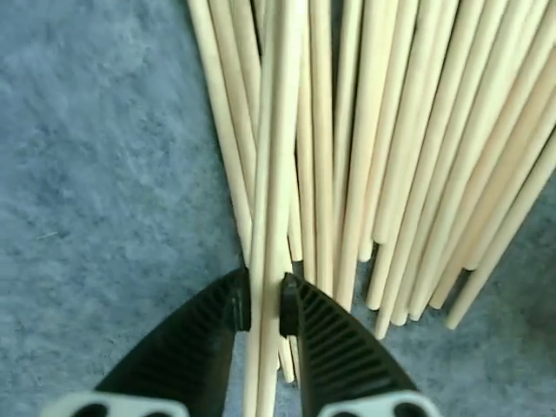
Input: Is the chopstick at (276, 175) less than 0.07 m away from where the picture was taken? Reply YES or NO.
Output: NO
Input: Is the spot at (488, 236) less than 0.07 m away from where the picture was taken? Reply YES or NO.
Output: NO
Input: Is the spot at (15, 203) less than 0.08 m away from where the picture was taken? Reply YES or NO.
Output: NO
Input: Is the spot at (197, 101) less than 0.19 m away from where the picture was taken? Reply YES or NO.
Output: YES
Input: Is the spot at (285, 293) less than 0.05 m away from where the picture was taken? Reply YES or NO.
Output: NO
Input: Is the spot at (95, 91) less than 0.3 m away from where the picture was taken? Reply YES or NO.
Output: YES
